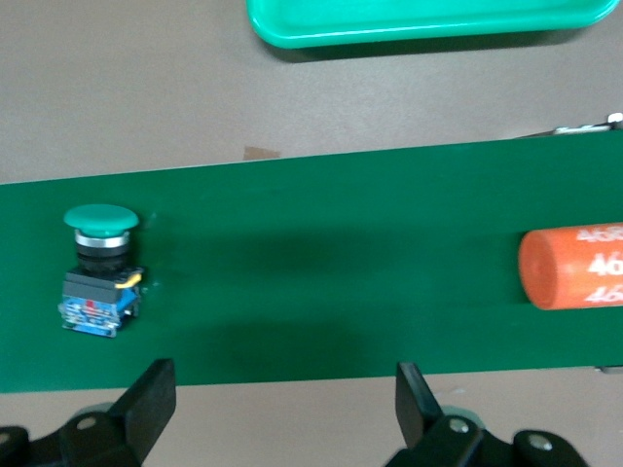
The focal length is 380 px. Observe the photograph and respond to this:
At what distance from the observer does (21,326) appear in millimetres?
260

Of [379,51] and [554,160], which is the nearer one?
[554,160]

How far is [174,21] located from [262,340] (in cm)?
24.9

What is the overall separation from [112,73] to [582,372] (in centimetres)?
46.1

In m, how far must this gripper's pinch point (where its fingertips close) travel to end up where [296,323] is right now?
0.08

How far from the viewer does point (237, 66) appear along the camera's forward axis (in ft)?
0.96

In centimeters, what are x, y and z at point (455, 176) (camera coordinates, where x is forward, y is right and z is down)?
(22.8, 8.6, -3.6)

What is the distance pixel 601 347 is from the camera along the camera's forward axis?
0.790 feet

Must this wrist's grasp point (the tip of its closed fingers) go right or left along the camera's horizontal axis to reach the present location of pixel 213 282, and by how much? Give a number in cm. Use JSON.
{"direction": "left", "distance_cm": 5.5}

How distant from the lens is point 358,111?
0.957ft

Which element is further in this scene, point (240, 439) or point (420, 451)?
point (240, 439)

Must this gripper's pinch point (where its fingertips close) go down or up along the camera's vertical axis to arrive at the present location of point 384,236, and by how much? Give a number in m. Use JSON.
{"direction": "up", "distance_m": 0.059}

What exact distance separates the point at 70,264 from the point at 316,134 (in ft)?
0.65

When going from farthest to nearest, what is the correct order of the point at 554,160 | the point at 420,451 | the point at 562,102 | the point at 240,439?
the point at 240,439, the point at 562,102, the point at 554,160, the point at 420,451

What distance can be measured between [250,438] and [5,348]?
209 millimetres

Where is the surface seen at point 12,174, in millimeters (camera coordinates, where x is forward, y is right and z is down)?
(317, -256, -51)

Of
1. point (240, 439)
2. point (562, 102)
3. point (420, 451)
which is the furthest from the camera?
point (240, 439)

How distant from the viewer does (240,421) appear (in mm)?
344

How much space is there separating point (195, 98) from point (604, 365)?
1.137ft

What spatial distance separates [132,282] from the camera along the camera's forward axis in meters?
0.23

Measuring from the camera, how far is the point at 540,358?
243mm

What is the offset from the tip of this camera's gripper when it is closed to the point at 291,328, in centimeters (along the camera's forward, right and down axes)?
(8.5, -0.4, 0.2)

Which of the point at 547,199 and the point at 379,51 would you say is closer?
the point at 547,199

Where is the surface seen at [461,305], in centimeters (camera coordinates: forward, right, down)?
(24.1, 9.5, 4.6)

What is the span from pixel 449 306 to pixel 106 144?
292mm

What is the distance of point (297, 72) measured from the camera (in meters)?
0.29

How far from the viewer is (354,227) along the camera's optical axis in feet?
0.78
